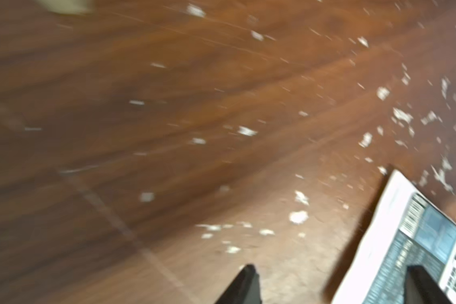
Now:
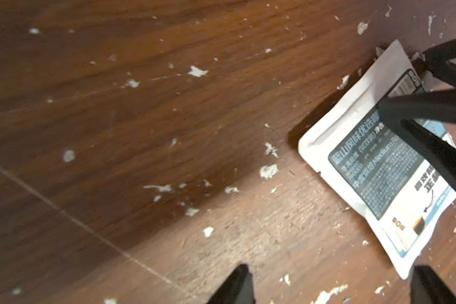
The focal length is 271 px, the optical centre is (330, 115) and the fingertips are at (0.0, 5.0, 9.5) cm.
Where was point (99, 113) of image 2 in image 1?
[172, 163]
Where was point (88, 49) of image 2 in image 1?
[169, 114]
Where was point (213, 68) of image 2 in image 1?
[259, 128]
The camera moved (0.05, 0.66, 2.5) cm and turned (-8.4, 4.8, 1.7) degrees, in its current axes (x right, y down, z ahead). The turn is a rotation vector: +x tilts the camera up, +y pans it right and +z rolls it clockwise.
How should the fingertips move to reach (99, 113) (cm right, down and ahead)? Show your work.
Same point in image 1: (172, 163)
Lens distortion: small
Corrected for the turn = (172, 163) rotated by (8.4, -4.8, -1.7) degrees = (144, 129)
Disparity in x = 144 − 99 = 45 px
Pixels from centre = 144 − 330 = -186 px
Depth = (focal length × move right − pixels from centre × move ahead) ÷ disparity = (271 × 0.05 − (-186) × 2.5) ÷ 45 = (13.55 − (-465)) ÷ 45 = 478.55 ÷ 45 = 10.6 cm
Right of the camera = (x − centre x) × depth ÷ focal length = (99 − 330) × 10.6 ÷ 271 = -9.0 cm
Down from the camera = (y − centre y) × depth ÷ focal length = (113 − 115) × 10.6 ÷ 271 = -0.1 cm
From the fingertips = (right, down, depth) − fingertips = (-9.0, -0.1, 10.6) − (0.0, 5.0, 9.5) = (-9.0, -5.1, 1.1) cm
Would closing now pinch that exact spot? no
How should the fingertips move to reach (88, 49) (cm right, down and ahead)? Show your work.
Same point in image 1: (169, 114)
Lens distortion: small
Corrected for the turn = (169, 114) rotated by (8.4, -4.8, -1.7) degrees = (134, 78)
Disparity in x = 134 − 88 = 46 px
Pixels from centre = 134 − 330 = -196 px
Depth = (focal length × move right − pixels from centre × move ahead) ÷ disparity = (271 × 0.05 − (-196) × 2.5) ÷ 46 = (13.55 − (-490)) ÷ 46 = 503.55 ÷ 46 = 10.9 cm
Right of the camera = (x − centre x) × depth ÷ focal length = (88 − 330) × 10.9 ÷ 271 = -9.7 cm
Down from the camera = (y − centre y) × depth ÷ focal length = (49 − 115) × 10.9 ÷ 271 = -2.7 cm
From the fingertips = (right, down, depth) − fingertips = (-9.7, -2.7, 10.9) − (0.0, 5.0, 9.5) = (-9.7, -7.7, 1.4) cm
Would closing now pinch that exact spot? no
